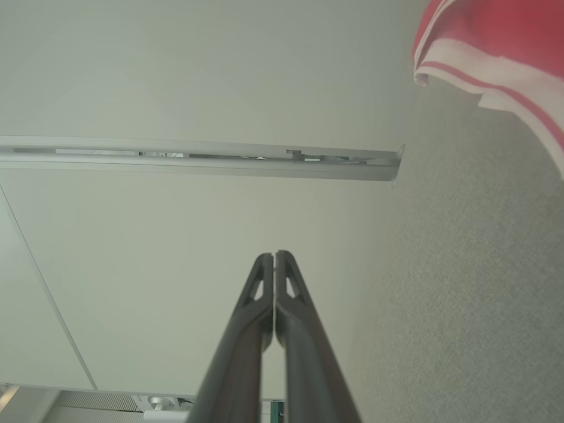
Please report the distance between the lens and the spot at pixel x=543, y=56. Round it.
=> Roughly 0.14 m.
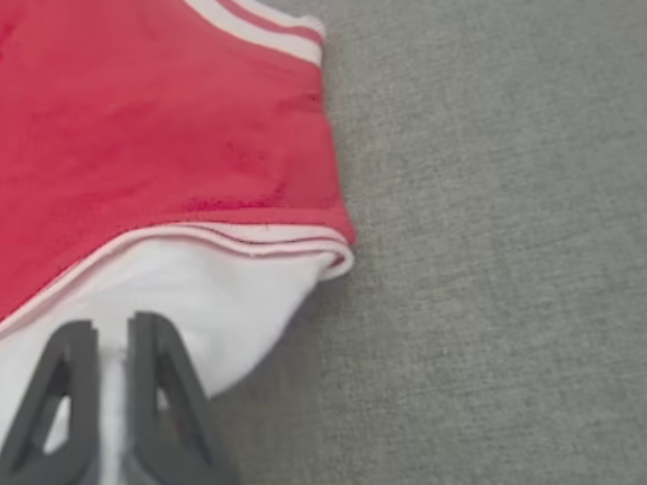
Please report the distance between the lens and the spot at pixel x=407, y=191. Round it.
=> Roughly 0.21 m.
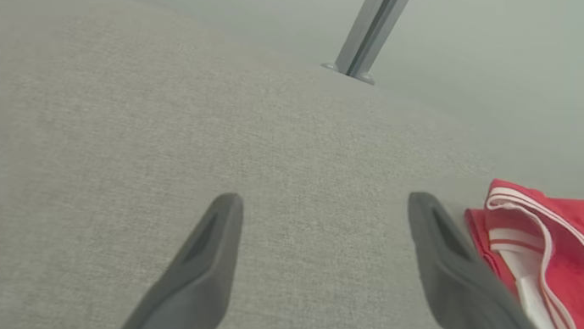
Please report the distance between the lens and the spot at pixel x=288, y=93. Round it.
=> Roughly 0.35 m.
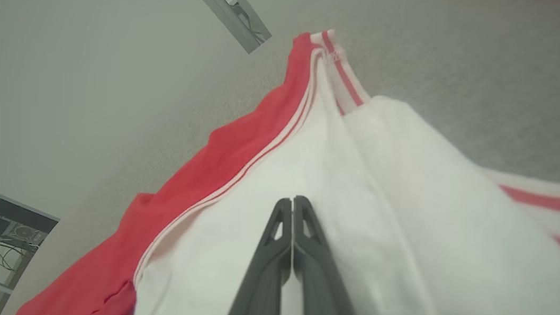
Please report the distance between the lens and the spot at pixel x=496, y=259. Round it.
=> Roughly 0.07 m.
